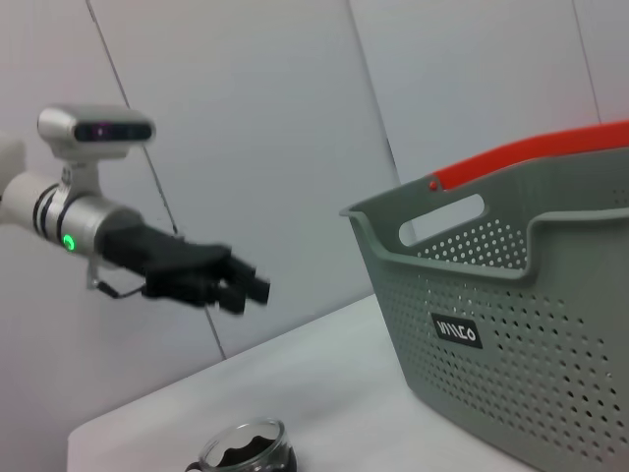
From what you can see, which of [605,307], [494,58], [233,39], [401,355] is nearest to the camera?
[605,307]

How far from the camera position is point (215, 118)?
87.2 cm

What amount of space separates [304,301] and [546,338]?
0.602 m

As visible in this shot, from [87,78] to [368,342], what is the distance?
0.516 metres

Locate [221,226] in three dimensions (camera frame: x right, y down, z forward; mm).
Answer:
(-148, -16, 889)

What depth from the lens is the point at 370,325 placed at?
82.4cm

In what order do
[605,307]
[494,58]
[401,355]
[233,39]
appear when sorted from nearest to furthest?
[605,307] < [401,355] < [494,58] < [233,39]

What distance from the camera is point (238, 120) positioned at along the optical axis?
0.882m

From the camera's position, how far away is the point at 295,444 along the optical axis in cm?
57.8

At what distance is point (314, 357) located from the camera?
778 mm

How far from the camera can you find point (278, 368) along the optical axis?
0.782 metres

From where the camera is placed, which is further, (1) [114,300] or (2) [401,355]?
(1) [114,300]

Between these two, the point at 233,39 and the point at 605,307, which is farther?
the point at 233,39

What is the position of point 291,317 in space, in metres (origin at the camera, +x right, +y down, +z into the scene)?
(-0.046, 0.125, 0.933)

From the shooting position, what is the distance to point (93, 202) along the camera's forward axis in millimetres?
545

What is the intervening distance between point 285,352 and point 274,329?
9.8 cm

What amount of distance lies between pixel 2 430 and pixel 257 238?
432 millimetres

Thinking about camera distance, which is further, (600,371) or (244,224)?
(244,224)

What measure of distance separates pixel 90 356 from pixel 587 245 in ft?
2.377

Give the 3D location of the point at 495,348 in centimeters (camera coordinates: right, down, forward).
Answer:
(12.0, 7.6, 40.9)

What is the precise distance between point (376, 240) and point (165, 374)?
0.487m

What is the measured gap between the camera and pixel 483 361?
1.408 feet

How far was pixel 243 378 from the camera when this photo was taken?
793 mm
